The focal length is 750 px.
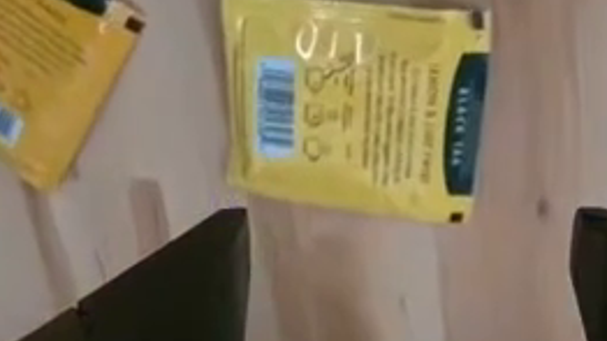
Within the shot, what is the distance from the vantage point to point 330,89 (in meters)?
0.216

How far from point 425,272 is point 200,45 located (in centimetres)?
9.8

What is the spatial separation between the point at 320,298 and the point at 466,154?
7.3 cm

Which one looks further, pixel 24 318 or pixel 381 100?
pixel 24 318

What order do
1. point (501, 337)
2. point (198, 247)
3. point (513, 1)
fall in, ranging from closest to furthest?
1. point (198, 247)
2. point (513, 1)
3. point (501, 337)

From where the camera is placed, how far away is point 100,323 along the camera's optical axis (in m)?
0.072

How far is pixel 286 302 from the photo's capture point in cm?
25.6

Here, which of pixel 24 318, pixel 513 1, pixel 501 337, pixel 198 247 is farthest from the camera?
pixel 24 318

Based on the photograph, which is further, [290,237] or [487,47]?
[290,237]

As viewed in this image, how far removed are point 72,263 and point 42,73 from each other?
0.072 m

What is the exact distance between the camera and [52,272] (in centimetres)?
27.9

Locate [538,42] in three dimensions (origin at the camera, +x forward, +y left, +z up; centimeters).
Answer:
(19.8, -6.4, 3.5)

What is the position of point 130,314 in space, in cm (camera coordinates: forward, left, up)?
(7.4, 1.6, -1.3)

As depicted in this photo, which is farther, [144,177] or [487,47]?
[144,177]

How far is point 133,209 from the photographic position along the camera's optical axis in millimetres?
258

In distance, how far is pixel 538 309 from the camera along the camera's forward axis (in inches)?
9.10

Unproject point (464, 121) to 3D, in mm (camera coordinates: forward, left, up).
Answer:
(210, -46, 14)

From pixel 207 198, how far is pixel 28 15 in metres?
0.079

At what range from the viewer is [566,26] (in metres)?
0.194

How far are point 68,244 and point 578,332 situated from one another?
174mm

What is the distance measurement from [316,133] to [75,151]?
8.4 cm

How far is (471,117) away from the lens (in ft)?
0.685

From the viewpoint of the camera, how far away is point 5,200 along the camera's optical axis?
0.272 meters
